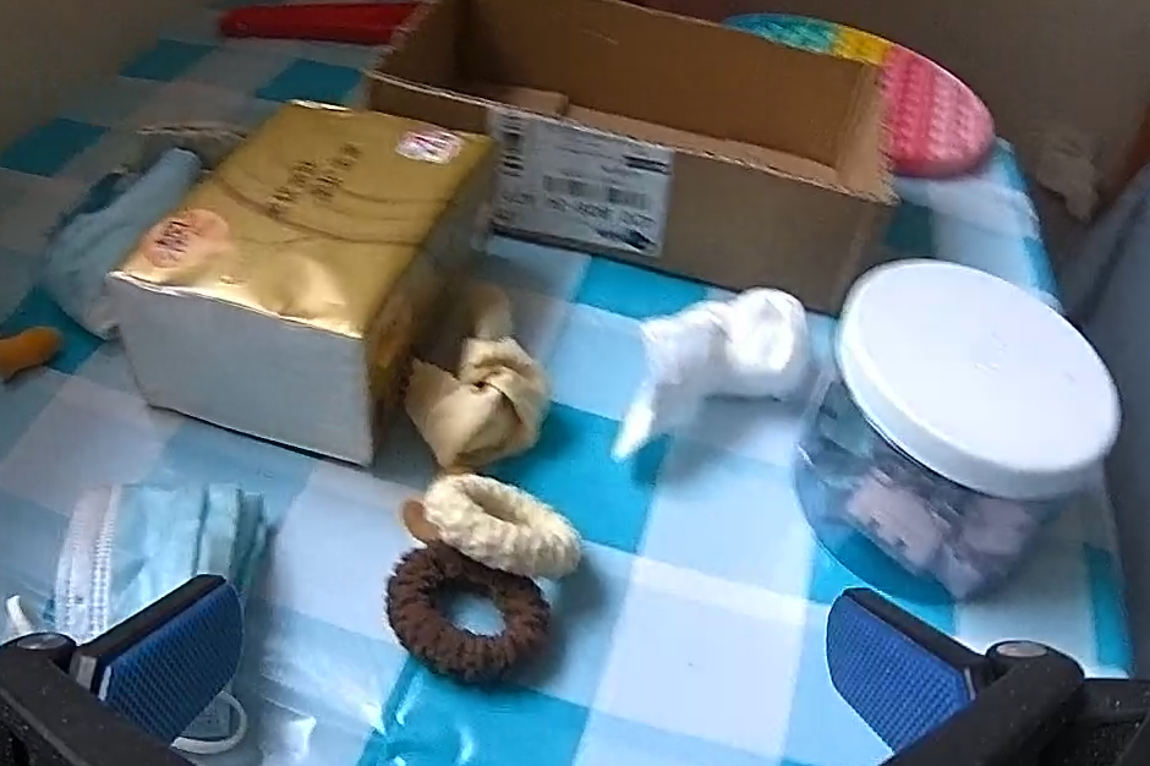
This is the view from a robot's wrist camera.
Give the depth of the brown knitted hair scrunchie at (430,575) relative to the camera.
Approximately 25.6 cm.
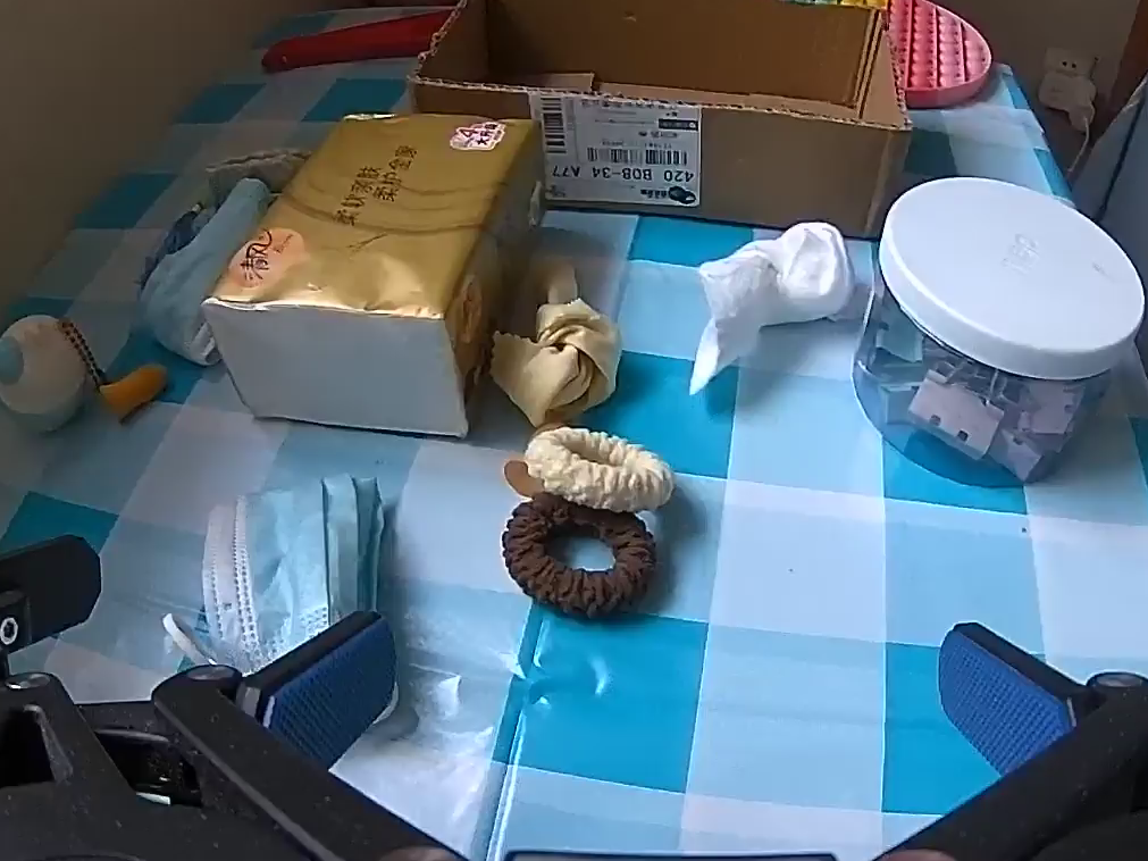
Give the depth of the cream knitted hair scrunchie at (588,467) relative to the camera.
Approximately 25.3 cm.
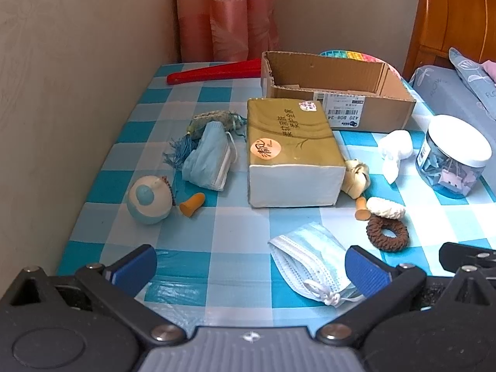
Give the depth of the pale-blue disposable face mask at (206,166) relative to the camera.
Approximately 31.3 cm.
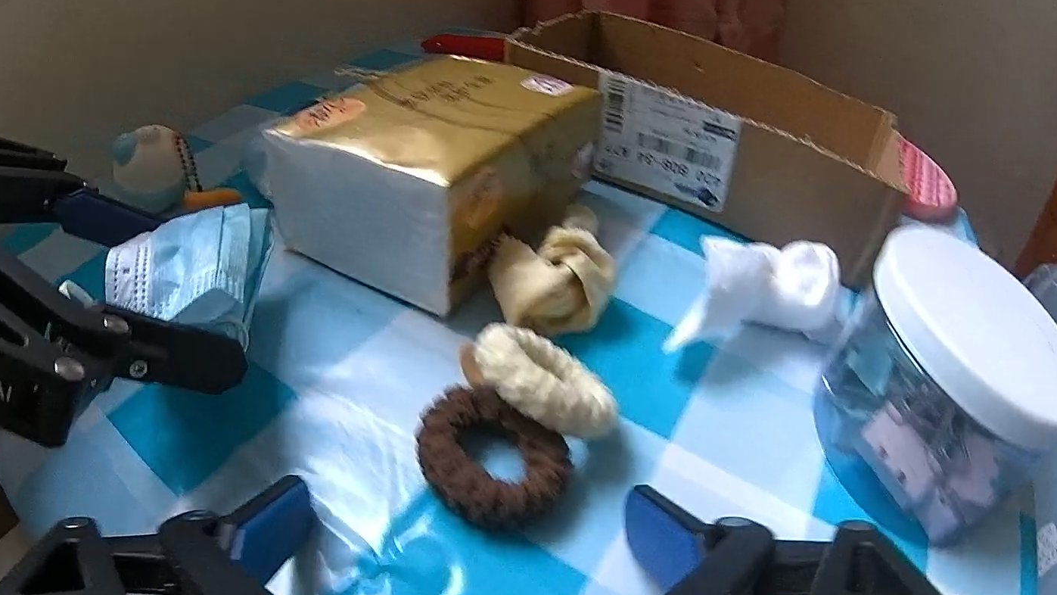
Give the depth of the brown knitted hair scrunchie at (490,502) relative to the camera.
Approximately 14.7 cm.
